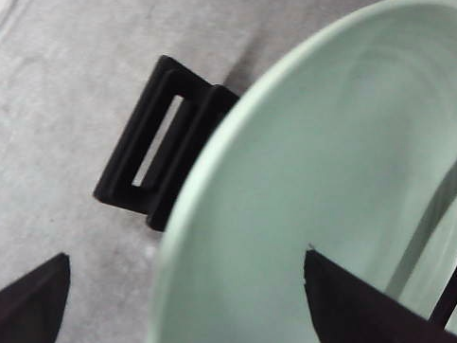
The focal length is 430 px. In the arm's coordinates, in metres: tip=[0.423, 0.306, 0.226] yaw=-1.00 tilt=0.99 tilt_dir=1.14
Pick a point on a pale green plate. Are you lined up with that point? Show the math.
Pale green plate: at (334, 154)
Spot straight below the gripper: (188, 266)
Error right in the picture ≈ 0.029 m
Error up in the picture ≈ 0.045 m
Picture right, in the arm's axes = (cos(yaw), sin(yaw)) = (cos(-1.00), sin(-1.00)) = (0.540, -0.841)
Picture up, in the arm's axes = (-sin(yaw), cos(yaw)) = (0.841, 0.540)
Move = error right × picture right + error up × picture up = 0.029 × (0.540, -0.841) + 0.045 × (0.841, 0.540) = (0.054, 0.000) m
New position = tip + move = (0.423, 0.306) + (0.054, 0.000) = (0.477, 0.306) m
Length of the move = √(0.054² + 0.000²) = 0.054 m
Lined up (within 0.02 m)? 0.054 ≥ 0.02, so no
